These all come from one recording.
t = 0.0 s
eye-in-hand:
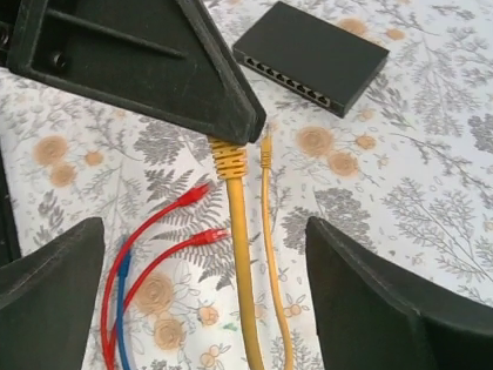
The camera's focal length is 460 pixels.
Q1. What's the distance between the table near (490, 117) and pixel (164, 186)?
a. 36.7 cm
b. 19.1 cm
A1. a

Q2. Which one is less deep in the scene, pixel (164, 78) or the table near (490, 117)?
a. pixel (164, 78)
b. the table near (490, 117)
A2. a

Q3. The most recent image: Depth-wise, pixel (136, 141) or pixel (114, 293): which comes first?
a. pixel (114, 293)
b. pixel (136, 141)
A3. a

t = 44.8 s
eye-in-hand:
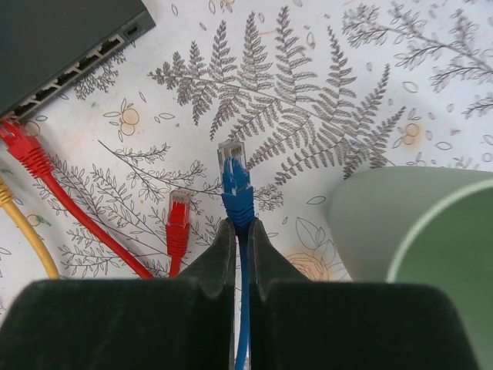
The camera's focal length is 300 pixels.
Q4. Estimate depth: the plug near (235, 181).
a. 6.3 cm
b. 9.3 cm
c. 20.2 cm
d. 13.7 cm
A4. d

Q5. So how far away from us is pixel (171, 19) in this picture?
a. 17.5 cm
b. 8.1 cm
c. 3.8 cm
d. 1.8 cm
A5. a

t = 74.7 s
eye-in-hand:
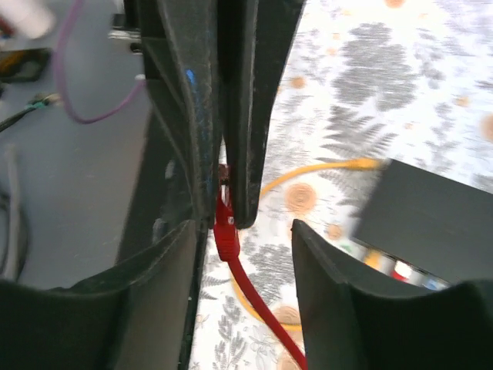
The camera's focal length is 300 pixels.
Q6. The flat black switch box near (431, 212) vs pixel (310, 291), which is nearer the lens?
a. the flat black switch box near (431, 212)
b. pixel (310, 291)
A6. b

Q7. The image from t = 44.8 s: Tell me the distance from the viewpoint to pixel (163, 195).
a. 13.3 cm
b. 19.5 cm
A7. b

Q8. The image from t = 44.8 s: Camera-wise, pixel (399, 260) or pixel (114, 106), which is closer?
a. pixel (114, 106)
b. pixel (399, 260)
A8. b

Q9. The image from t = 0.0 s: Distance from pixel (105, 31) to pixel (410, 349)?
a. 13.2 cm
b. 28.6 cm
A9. a

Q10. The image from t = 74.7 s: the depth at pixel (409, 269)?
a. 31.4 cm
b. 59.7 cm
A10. a

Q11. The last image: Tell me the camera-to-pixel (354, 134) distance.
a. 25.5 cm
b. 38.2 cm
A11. b

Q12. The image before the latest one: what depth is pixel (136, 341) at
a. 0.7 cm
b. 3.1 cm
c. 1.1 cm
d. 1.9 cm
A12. b

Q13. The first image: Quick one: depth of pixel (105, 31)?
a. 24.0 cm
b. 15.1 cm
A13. b

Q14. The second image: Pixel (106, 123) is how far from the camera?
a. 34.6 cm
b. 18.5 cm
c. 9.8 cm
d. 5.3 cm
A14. b

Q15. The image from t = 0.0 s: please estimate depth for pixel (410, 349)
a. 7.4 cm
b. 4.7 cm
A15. a

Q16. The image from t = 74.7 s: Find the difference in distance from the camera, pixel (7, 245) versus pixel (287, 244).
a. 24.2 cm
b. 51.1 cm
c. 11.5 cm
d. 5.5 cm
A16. c

